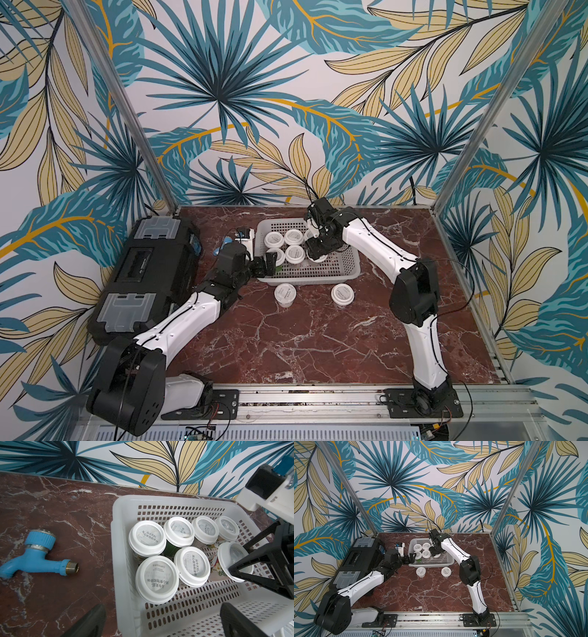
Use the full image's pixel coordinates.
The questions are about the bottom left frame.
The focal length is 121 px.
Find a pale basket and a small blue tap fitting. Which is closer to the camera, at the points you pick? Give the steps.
Pale basket: at (119, 544), depth ~ 17.8 cm
Small blue tap fitting: at (35, 557), depth ~ 20.7 cm
Depths: 17.8 < 20.7
Closer: pale basket
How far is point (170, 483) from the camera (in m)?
0.479
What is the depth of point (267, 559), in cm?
15.1
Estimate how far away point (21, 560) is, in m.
0.199
